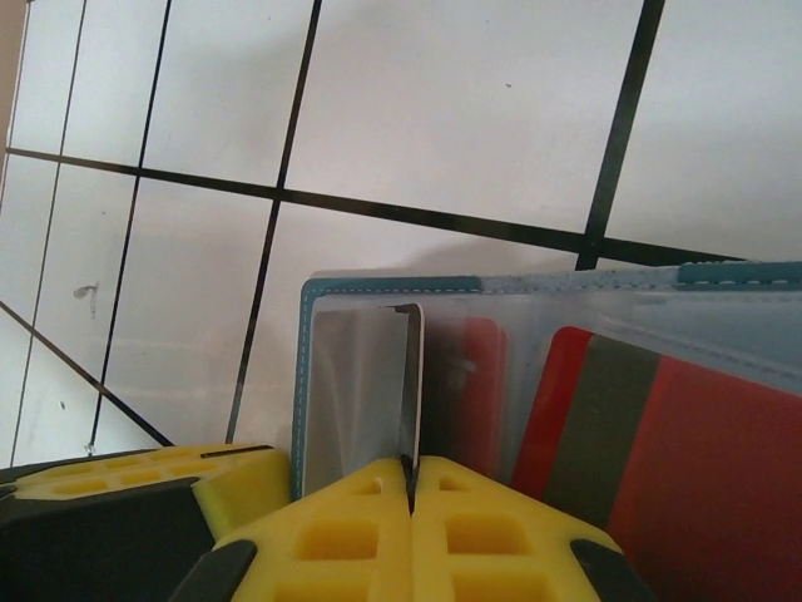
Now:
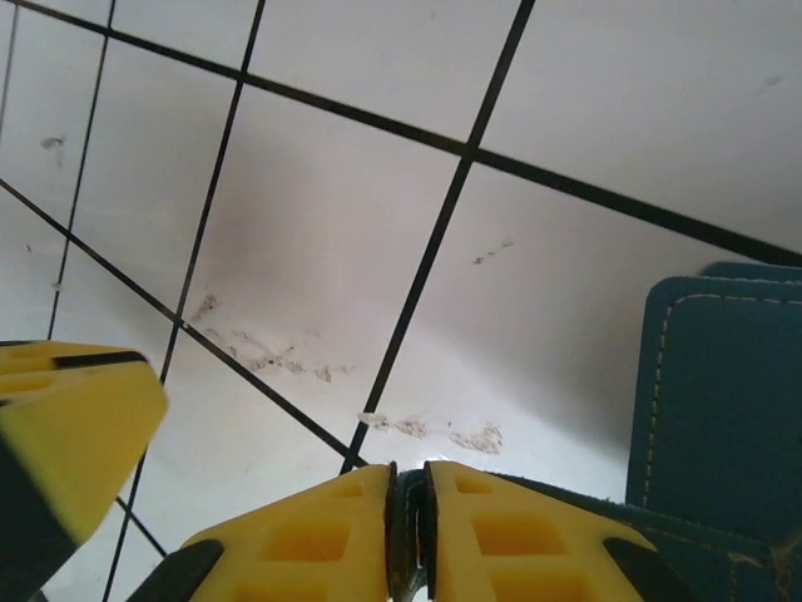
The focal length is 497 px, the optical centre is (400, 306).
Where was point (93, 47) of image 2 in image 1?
[125, 187]
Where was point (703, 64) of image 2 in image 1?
out of view
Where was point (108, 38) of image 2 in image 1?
[139, 177]
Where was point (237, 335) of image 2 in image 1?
hidden
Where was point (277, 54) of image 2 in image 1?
[316, 163]
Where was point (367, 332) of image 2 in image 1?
hidden
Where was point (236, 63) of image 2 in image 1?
[269, 181]
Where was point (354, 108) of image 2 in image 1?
[415, 209]
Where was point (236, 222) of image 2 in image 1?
[282, 358]
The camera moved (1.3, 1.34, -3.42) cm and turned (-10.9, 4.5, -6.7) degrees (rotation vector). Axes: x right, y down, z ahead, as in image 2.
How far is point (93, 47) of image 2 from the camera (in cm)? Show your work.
Match in image 1: (125, 187)
Lens distortion: small
Without the rotation = (125, 187) rotated by (10.9, -4.5, 6.7) degrees = (72, 33)
Disparity in x = 72 - 93 = -21 px
Pixels from centre = 72 - 400 = -328 px
Depth = (focal length × move right - pixels from centre × move ahead) / disparity = (497 × 1.3 - (-328) × (-3.42)) / (-21) = (646.1 - 1121.76) / (-21) = -475.66 / (-21) = 22.7 cm
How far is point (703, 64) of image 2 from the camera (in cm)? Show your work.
Match in image 1: out of view, so can't triangulate
Estimated depth ≈ 10.6 cm
